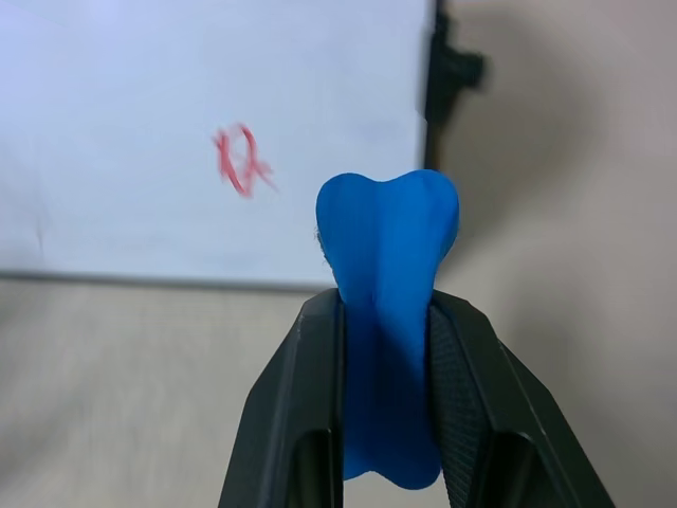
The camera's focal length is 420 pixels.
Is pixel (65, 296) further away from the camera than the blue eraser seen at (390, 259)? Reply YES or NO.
YES
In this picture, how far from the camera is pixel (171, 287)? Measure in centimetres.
Around 22.1 centimetres
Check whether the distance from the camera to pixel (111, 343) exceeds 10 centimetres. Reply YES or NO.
YES
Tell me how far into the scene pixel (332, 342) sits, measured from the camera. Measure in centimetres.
Around 7.1 centimetres
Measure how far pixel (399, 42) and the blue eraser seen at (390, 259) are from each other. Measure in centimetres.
Around 8.8 centimetres
